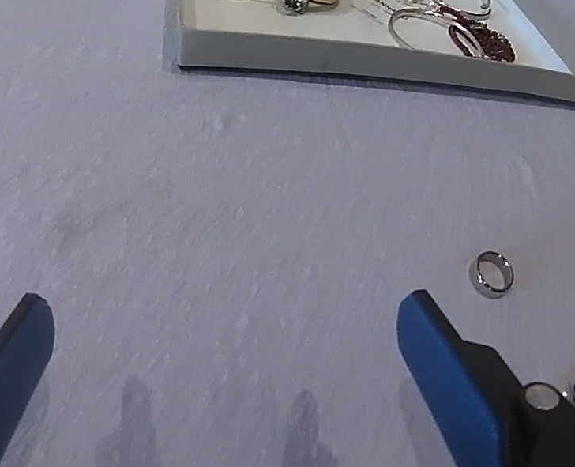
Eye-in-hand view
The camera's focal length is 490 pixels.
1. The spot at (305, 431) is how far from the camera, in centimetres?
15.9
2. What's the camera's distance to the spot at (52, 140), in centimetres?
20.4
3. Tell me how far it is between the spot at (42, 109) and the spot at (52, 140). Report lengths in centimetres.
2.4
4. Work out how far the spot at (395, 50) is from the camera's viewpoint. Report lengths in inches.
9.9
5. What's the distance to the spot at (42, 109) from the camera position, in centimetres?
21.3
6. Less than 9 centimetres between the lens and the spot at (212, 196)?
no
